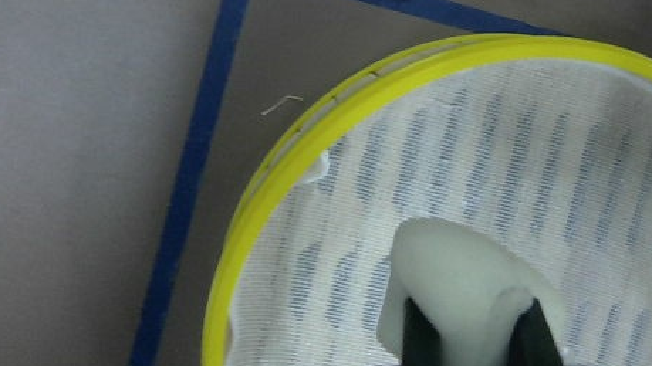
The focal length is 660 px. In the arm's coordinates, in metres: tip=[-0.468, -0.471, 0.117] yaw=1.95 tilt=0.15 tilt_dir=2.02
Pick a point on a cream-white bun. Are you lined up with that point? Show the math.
Cream-white bun: pixel (460, 308)
Spot straight below the gripper: (470, 339)
Gap right in the image ~ -0.005 m
Gap up in the image ~ 0.014 m
Image right, in the arm's axes = (cos(yaw), sin(yaw)) = (cos(1.95), sin(1.95)) = (-0.370, 0.929)
Image up, in the arm's axes = (-sin(yaw), cos(yaw)) = (-0.929, -0.370)
Move = gap right * image right + gap up * image up = -0.005 * (-0.370, 0.929) + 0.014 * (-0.929, -0.370) = (-0.011, -0.010) m
New position = tip + move = (-0.468, -0.471) + (-0.011, -0.010) = (-0.479, -0.481) m
Distance to move = sqrt((-0.011)**2 + (-0.010)**2) = 0.015 m
Lined up (within 0.02 m)? 0.015 < 0.02, so yes
